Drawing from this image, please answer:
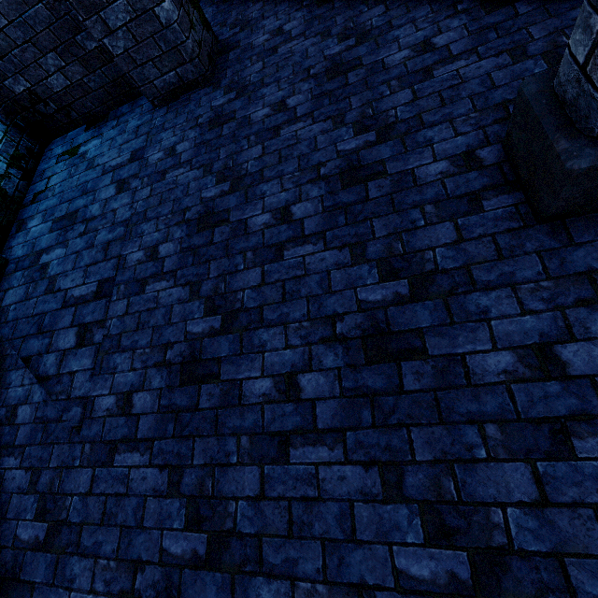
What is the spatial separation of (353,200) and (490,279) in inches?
46.7

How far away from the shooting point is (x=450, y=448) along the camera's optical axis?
1630 millimetres

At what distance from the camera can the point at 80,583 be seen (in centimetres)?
209

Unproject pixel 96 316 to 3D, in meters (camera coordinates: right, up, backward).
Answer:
(-2.10, -0.18, -3.10)

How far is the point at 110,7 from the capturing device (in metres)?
3.31

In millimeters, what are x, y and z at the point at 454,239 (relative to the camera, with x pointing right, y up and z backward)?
(1068, 407, -2053)

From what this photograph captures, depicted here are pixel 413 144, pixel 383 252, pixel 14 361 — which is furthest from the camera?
pixel 14 361

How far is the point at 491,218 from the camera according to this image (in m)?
2.02

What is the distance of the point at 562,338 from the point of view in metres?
1.64

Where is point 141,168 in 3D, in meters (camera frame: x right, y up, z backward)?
(-2.03, 1.68, -3.86)

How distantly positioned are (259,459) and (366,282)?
1.41 metres

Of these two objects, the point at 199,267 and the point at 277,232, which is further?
the point at 199,267

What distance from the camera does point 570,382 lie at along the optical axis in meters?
1.55

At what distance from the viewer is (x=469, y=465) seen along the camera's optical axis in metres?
1.58

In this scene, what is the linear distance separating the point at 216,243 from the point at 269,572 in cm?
248

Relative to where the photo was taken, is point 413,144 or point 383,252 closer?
point 383,252

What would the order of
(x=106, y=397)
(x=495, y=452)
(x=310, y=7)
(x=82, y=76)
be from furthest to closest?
1. (x=82, y=76)
2. (x=310, y=7)
3. (x=106, y=397)
4. (x=495, y=452)

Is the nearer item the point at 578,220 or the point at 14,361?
the point at 578,220

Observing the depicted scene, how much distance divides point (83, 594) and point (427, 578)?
90.0 inches

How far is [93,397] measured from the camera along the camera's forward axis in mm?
2691

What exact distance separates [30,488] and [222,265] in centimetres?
252

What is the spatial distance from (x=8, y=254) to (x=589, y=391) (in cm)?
639

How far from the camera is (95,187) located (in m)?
4.14
